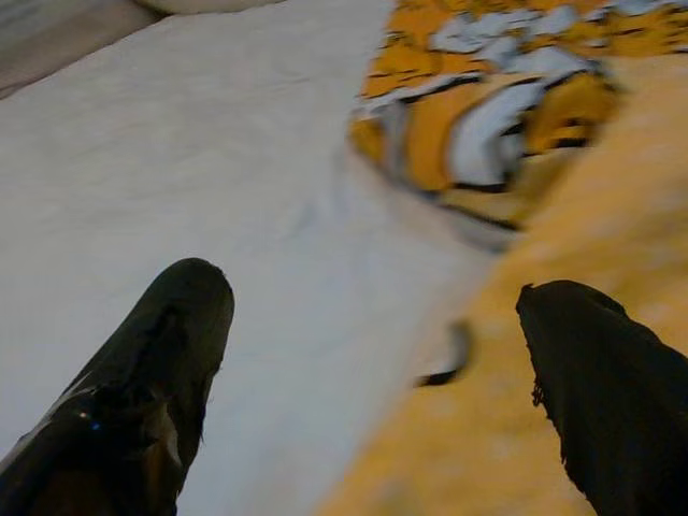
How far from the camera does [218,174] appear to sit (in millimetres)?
470

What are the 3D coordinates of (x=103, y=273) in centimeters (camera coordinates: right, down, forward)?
(-20.8, 1.5, 38.0)

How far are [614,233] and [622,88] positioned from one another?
0.399 ft

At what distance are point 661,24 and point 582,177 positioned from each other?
46.9cm

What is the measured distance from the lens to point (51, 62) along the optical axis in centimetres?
94.2

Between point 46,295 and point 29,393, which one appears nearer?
point 29,393

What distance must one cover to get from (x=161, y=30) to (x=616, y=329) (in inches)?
46.00

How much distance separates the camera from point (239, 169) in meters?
0.470

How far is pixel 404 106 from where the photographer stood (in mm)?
361

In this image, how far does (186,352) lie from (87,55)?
118.3 centimetres

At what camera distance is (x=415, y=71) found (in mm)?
557

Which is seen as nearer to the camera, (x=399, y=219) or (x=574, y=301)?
(x=574, y=301)

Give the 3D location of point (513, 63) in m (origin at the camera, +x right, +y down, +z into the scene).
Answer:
(0.192, -0.218, 0.493)

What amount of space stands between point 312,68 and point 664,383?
2.198ft

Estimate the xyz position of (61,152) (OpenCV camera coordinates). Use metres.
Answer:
(-0.378, -0.141, 0.586)

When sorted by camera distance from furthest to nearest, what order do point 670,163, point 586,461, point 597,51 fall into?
point 597,51 > point 670,163 > point 586,461

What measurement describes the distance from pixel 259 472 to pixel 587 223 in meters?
0.213

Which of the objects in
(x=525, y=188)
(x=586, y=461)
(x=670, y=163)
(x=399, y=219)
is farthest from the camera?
(x=399, y=219)

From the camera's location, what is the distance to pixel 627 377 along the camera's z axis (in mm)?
67

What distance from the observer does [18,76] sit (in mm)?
896

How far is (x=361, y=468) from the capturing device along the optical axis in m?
0.202

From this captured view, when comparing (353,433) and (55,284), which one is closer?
(353,433)

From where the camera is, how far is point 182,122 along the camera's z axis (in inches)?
23.27
